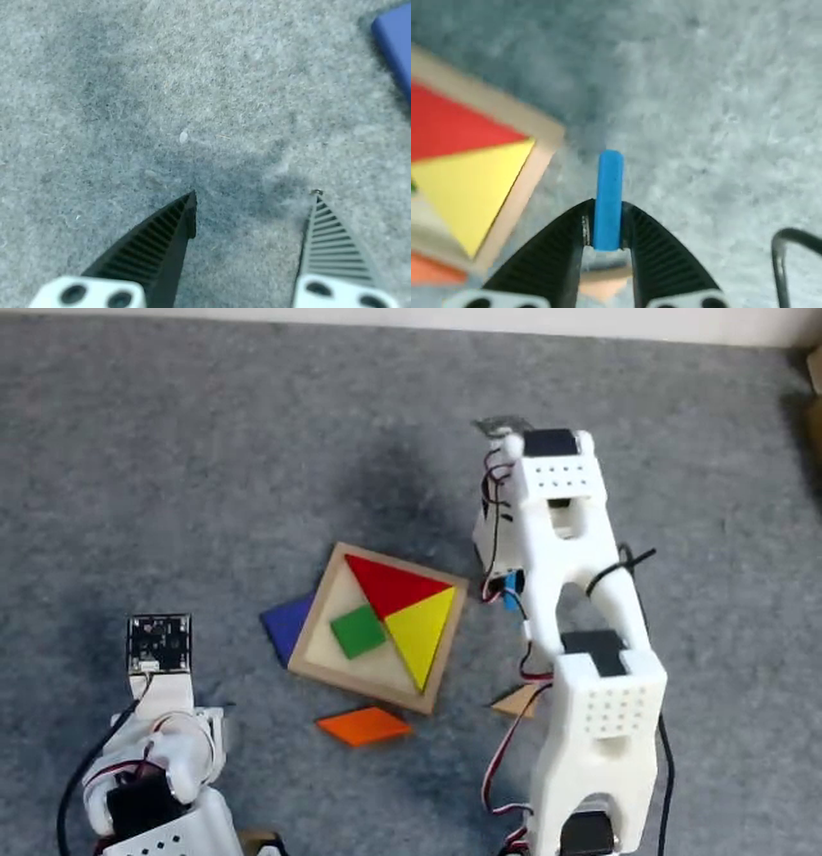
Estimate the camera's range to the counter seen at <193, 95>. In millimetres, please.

150mm.

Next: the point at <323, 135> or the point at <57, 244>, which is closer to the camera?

The point at <323, 135>.

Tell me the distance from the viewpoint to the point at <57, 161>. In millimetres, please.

162mm.

